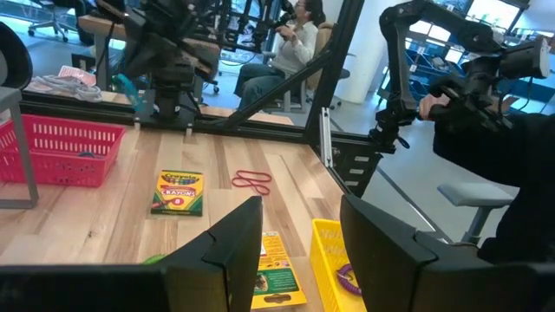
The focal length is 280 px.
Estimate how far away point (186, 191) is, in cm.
44.3
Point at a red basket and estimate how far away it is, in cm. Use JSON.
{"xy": [74, 146], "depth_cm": 47.1}
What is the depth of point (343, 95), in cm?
422.3
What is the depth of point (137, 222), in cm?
37.7
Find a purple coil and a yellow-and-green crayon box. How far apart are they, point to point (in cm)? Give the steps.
Purple coil: pixel (343, 280), depth ≈ 36.5 cm
Yellow-and-green crayon box: pixel (179, 185), depth ≈ 45.3 cm
Gap across the image ≈ 27.1 cm
Depth gap = 45.3 − 36.5 = 8.8 cm
Total distance = √(gap across the image² + depth gap²) = √(27.1² + 8.8²) = 28.5 cm
